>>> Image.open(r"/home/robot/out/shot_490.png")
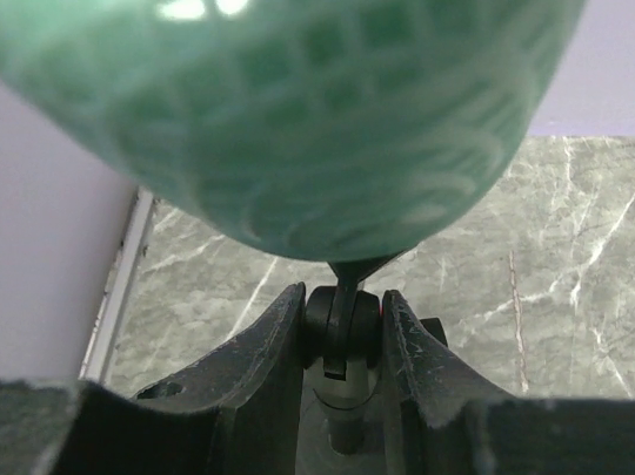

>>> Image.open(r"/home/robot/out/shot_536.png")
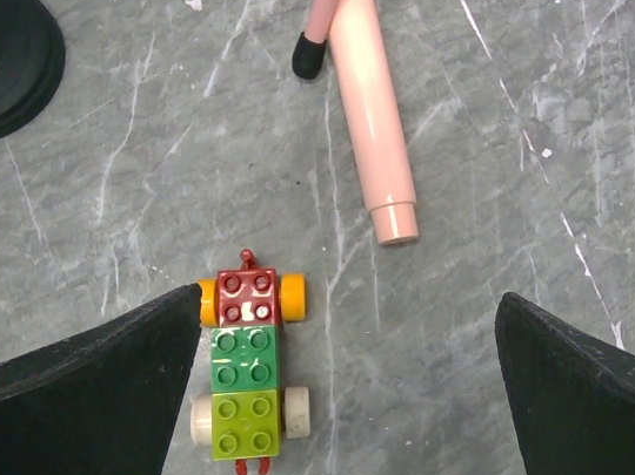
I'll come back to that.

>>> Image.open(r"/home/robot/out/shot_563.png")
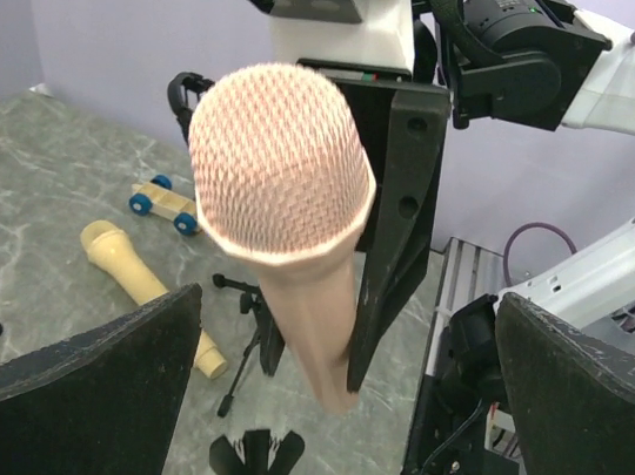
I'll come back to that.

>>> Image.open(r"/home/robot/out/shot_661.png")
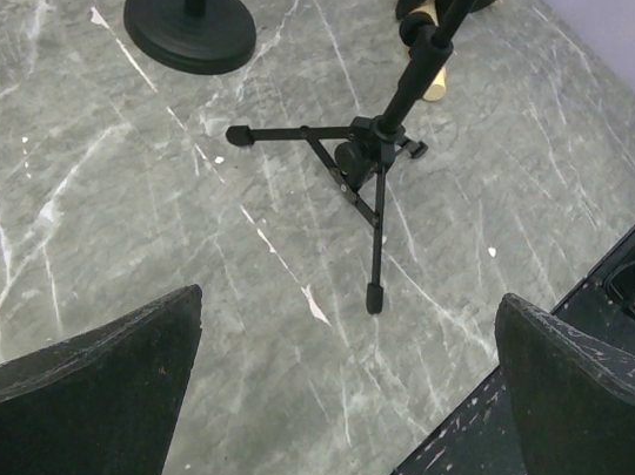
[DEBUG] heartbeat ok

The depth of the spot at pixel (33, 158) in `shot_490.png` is 351 millimeters.
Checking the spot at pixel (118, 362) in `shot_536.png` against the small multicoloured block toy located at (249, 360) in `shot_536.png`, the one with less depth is the spot at pixel (118, 362) in `shot_536.png`.
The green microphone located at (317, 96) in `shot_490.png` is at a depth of 58 millimeters.
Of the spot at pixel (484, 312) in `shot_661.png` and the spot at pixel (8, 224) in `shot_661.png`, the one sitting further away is the spot at pixel (484, 312) in `shot_661.png`.
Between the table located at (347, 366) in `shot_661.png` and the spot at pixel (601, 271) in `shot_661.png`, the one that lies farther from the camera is the spot at pixel (601, 271) in `shot_661.png`.
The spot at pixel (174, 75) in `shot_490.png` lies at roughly 55 millimeters from the camera.
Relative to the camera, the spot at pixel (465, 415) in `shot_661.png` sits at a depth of 354 millimeters.
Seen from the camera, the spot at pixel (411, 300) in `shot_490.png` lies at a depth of 360 millimeters.
